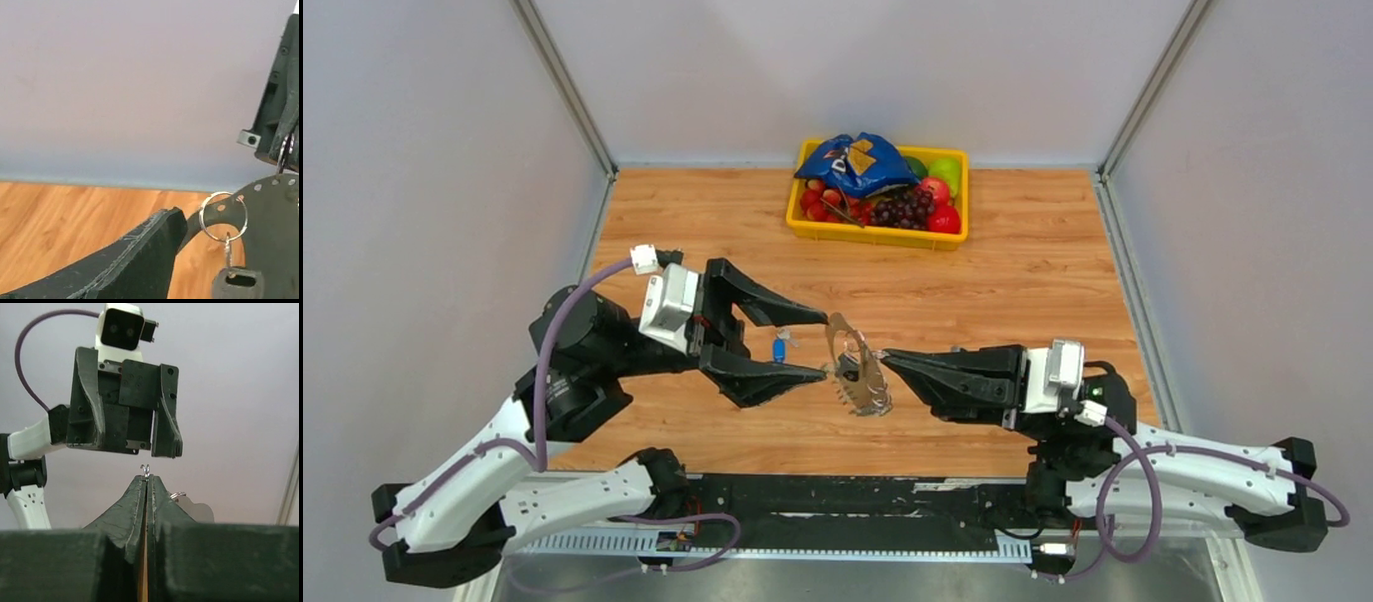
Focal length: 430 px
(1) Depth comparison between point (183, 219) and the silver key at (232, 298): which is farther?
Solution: The silver key at (232, 298).
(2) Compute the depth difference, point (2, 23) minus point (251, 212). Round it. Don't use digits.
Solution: Seventy centimetres.
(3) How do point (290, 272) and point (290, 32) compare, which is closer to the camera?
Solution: Point (290, 272).
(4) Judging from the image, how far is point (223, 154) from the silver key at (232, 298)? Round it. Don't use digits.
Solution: Seventy-three centimetres.
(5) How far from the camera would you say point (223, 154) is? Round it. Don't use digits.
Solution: Ninety-one centimetres.
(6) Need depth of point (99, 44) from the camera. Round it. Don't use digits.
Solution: Eighty-five centimetres.
